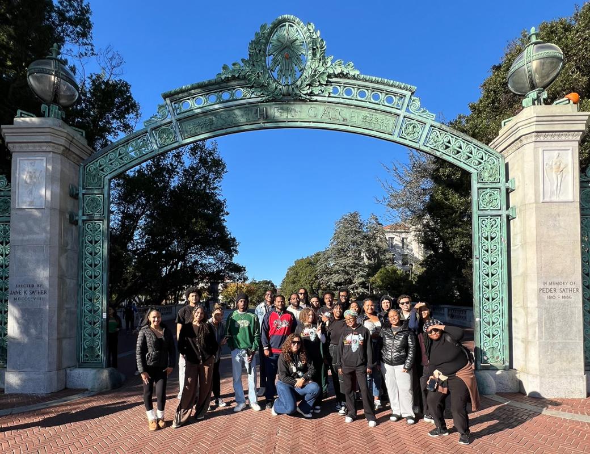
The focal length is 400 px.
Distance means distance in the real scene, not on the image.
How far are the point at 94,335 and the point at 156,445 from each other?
352 centimetres

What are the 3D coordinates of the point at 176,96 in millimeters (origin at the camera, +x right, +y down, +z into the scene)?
(-2404, -2645, 8086)

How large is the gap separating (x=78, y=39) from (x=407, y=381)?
16003mm

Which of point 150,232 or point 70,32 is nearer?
point 70,32

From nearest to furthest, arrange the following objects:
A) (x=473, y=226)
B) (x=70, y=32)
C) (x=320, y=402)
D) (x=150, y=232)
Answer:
(x=320, y=402)
(x=473, y=226)
(x=70, y=32)
(x=150, y=232)

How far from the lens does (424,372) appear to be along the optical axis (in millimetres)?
5301

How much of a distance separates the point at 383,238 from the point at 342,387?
3961cm

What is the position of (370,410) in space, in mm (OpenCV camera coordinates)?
(1043, 2528, 5508)

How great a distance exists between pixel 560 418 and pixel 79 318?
8.17m

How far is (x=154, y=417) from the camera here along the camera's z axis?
540 cm

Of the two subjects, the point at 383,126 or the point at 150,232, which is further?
the point at 150,232

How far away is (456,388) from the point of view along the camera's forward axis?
15.9 feet

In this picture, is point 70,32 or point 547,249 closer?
point 547,249

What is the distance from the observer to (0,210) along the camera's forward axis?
7.61 m

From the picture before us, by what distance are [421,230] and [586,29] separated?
1167 cm

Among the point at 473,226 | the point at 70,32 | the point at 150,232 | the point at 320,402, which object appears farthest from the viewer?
the point at 150,232

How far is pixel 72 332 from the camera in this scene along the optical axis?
299 inches

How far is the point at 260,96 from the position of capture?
808 cm

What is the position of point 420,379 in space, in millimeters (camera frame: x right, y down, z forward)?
(1782, 2178, 5695)

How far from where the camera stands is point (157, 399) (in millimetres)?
5500

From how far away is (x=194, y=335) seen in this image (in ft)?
18.7

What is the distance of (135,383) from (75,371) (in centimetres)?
119

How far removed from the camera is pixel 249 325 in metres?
6.32
